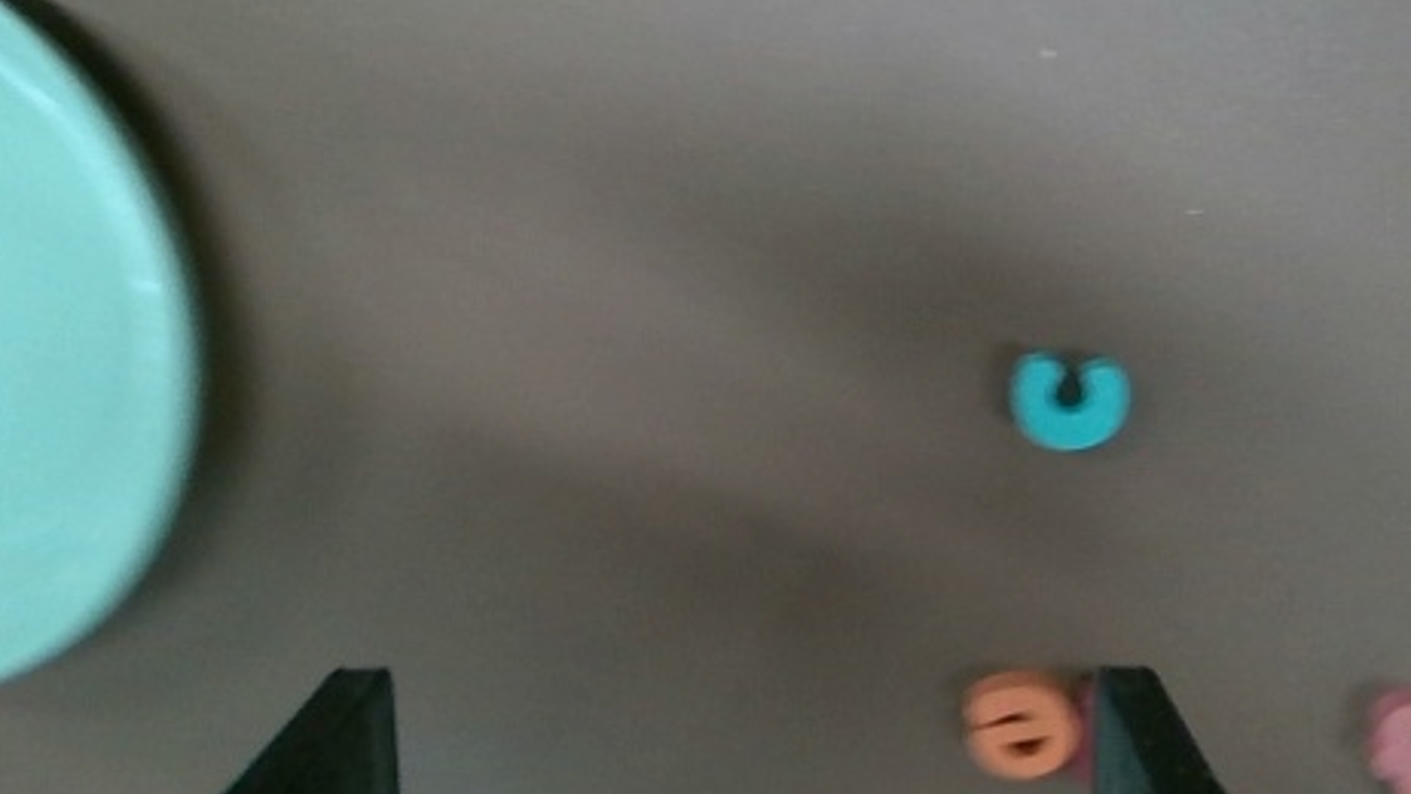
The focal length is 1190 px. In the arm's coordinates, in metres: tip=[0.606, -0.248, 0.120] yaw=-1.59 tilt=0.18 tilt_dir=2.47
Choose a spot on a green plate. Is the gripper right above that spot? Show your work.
Green plate: at (13, 309)
Spot straight below the gripper: (835, 384)
Offset right in the image ~ -0.210 m
Offset up in the image ~ 0.017 m
Image right, in the arm's axes = (cos(yaw), sin(yaw)) = (cos(-1.59), sin(-1.59)) = (-0.019, -1.000)
Image up, in the arm's axes = (-sin(yaw), cos(yaw)) = (1.000, -0.019)
Move = offset right * image right + offset up * image up = -0.210 * (-0.019, -1.000) + 0.017 * (1.000, -0.019) = (0.021, 0.210) m
New position = tip + move = (0.606, -0.248) + (0.021, 0.210) = (0.627, -0.038) m
Distance to move = sqrt(0.021**2 + 0.210**2) = 0.211 m
Lined up (within 0.02 m)? 0.211 >= 0.02, so no
